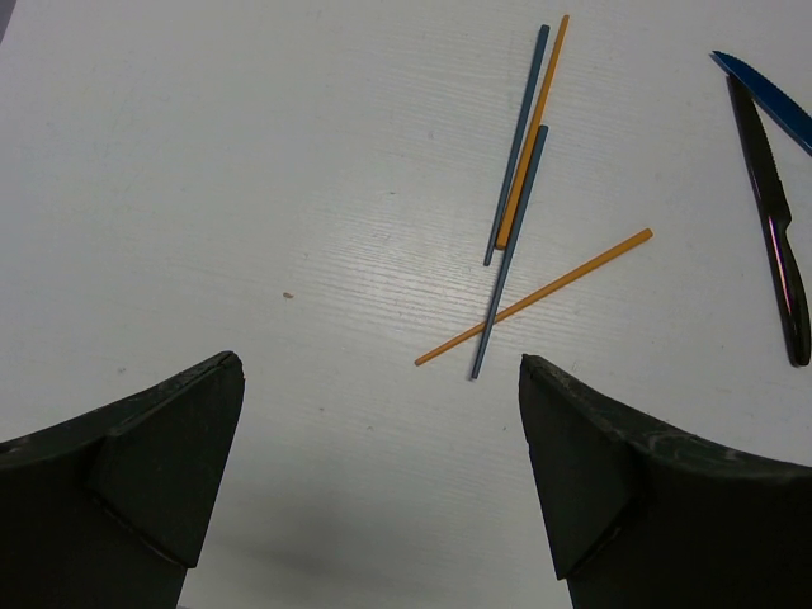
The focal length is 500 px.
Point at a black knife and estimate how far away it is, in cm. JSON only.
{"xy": [774, 208], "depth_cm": 34.9}
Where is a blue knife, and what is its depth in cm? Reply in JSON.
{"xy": [770, 98], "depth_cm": 36.3}
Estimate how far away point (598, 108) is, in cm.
36.1
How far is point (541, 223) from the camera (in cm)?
34.8
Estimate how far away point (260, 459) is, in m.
0.324
